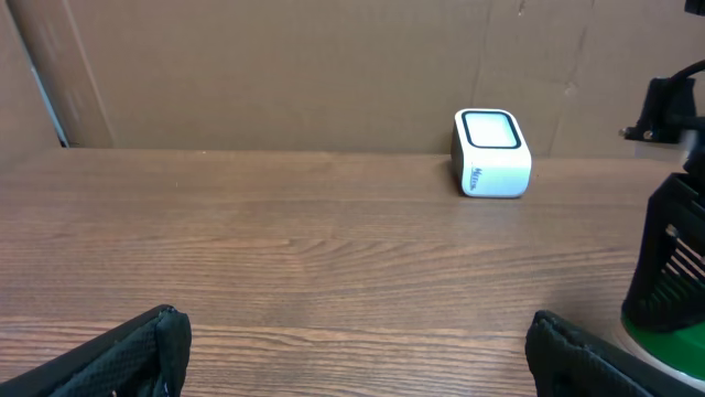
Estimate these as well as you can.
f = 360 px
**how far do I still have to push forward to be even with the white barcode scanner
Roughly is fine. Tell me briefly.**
Something like 15 in.

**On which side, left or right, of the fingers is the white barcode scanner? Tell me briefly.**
Should be right.

